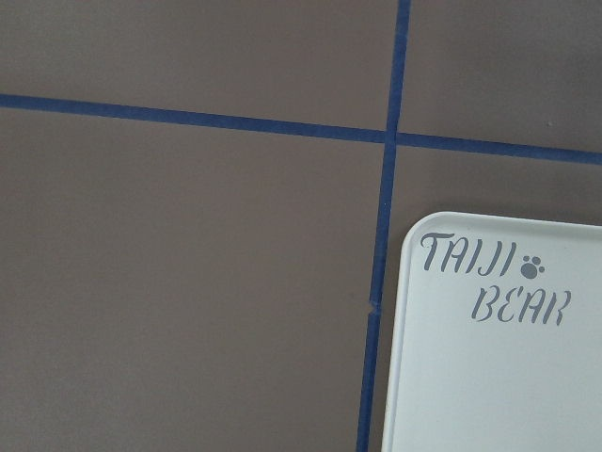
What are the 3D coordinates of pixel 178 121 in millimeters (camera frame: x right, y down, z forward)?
(-96, -83, 341)

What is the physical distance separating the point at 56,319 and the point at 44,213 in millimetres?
84

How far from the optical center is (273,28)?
34.1 centimetres

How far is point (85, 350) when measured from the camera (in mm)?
345

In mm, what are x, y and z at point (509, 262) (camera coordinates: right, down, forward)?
(169, 27, 355)

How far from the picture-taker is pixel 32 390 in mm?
344

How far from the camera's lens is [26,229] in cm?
33.9

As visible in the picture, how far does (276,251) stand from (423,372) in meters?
0.154

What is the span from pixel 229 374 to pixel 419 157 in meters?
0.231

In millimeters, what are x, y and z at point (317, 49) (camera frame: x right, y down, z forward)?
(13, -140, 343)

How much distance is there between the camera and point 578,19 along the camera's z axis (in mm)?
351

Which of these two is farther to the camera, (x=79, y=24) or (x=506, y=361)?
(x=506, y=361)

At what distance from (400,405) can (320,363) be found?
7.3 cm

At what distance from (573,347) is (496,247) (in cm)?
10.7

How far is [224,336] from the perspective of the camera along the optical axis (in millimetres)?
349

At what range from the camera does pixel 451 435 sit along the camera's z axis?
0.357m

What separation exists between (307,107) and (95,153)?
0.168 m

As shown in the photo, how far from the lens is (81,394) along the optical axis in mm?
346

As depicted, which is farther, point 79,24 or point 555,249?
point 555,249

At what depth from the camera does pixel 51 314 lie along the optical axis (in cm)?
34.3
